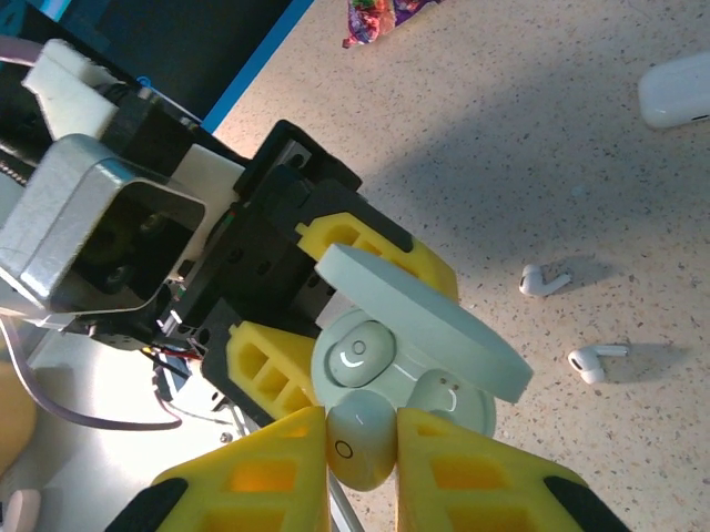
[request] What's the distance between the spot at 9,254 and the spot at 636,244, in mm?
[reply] 313mm.
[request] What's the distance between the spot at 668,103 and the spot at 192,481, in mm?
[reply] 334mm.
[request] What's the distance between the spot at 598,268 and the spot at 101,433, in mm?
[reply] 586mm.
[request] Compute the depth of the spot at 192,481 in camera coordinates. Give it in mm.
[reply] 62mm.
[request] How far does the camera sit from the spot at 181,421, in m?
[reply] 0.435m.
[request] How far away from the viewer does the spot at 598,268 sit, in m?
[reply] 0.282m.
